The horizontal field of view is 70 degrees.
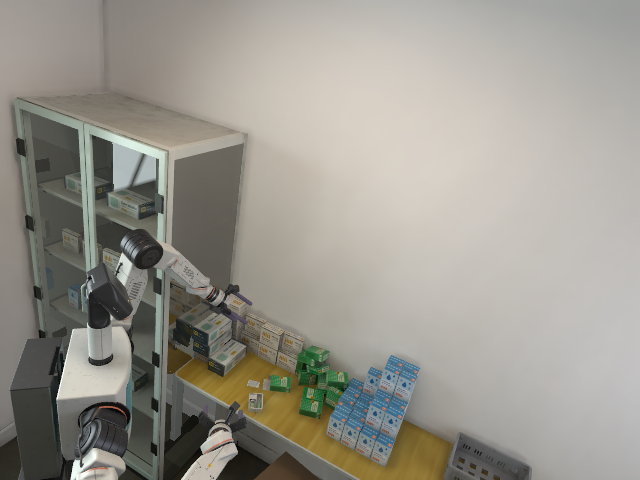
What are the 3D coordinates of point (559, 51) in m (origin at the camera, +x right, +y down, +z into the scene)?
(0.716, -0.563, 1.365)

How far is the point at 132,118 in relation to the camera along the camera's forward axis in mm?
1850

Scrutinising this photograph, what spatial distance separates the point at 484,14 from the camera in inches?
55.93

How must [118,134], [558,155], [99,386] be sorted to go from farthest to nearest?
1. [118,134]
2. [558,155]
3. [99,386]

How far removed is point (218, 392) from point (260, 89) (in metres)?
1.311

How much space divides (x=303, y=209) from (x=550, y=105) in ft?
3.257

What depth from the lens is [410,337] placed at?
191.8cm

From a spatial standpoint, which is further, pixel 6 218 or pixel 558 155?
pixel 6 218

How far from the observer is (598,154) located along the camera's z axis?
1405 mm

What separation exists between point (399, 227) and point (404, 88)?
0.515m

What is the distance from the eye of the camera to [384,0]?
153.8cm

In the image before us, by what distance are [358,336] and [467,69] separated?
1.170m

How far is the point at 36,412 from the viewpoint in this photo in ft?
4.242

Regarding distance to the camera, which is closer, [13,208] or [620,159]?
[620,159]

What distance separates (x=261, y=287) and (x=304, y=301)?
236 mm

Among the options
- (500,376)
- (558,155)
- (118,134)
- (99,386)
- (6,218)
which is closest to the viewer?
(99,386)

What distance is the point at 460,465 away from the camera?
187.5 cm

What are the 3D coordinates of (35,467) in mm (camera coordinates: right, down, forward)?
(-862, 689, 1384)

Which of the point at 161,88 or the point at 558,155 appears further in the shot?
the point at 161,88

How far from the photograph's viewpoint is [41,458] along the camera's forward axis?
4.511 ft

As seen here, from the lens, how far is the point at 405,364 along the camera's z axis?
1.914 metres

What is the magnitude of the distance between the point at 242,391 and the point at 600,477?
1.465 metres

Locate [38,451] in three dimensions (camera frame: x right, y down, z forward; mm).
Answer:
(-838, 630, 1359)
